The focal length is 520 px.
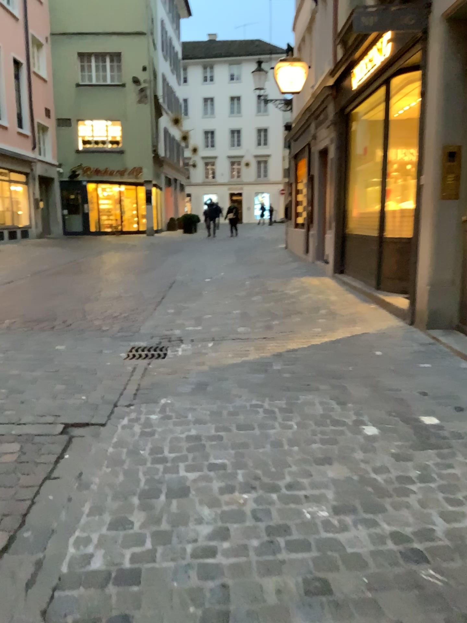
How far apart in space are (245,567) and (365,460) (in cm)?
95

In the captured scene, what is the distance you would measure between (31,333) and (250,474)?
3.28m

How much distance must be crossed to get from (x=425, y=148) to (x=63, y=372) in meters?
3.67

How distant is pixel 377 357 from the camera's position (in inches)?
161

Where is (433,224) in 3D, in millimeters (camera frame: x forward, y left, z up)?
(4684, -1818, 732)

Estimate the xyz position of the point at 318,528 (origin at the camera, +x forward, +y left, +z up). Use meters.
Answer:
(2.00, -0.33, -0.87)

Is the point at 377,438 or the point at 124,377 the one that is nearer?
the point at 377,438

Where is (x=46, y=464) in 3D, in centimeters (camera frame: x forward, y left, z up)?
(254, 91, -79)

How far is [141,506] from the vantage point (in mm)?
2184

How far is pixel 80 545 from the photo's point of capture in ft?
6.38

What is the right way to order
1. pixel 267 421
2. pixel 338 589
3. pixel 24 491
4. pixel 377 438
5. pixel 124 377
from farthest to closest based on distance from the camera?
pixel 124 377
pixel 267 421
pixel 377 438
pixel 24 491
pixel 338 589

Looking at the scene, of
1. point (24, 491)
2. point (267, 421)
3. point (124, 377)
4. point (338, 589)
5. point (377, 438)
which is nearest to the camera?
point (338, 589)

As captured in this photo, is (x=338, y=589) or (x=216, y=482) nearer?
(x=338, y=589)

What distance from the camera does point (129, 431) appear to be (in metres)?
2.92

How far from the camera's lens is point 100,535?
6.56 feet

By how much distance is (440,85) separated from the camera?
4531mm

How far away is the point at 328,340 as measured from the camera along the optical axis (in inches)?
181

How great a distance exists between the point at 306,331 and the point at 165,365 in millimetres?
1497

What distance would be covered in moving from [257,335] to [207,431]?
1991 mm

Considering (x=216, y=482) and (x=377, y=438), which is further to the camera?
(x=377, y=438)

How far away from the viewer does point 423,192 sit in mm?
4754

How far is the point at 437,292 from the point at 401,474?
2744 mm

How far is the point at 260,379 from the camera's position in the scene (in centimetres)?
369
